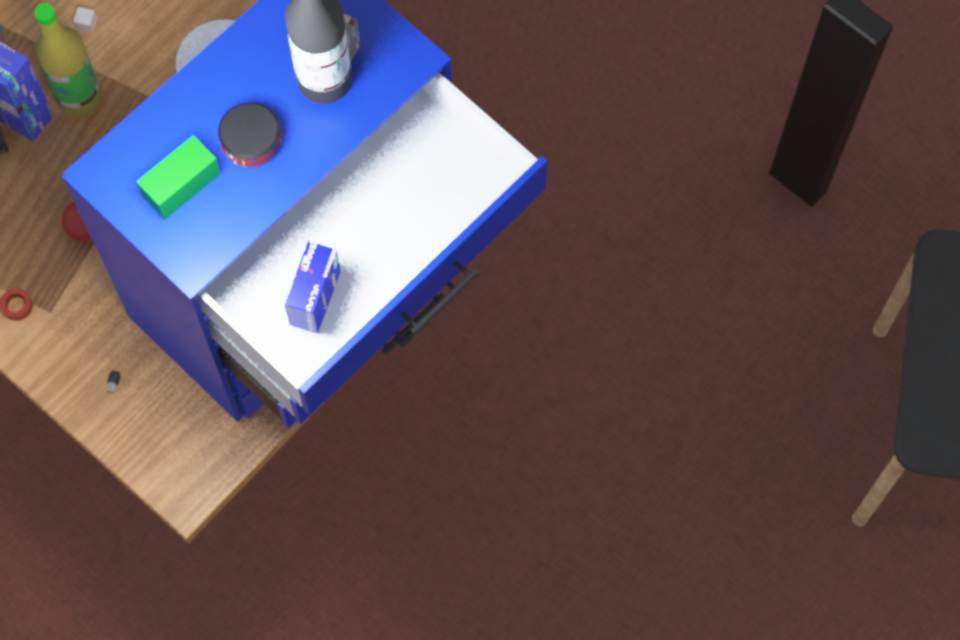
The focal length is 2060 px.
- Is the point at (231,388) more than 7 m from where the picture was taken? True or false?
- False
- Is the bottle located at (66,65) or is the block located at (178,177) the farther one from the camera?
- The bottle
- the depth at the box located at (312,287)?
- 2.77 m
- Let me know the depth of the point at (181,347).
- 3.13 m
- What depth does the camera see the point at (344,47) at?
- 2.73 m
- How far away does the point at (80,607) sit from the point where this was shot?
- 3.80 m
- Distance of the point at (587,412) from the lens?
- 3.93 m
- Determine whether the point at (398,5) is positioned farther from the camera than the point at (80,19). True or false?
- True
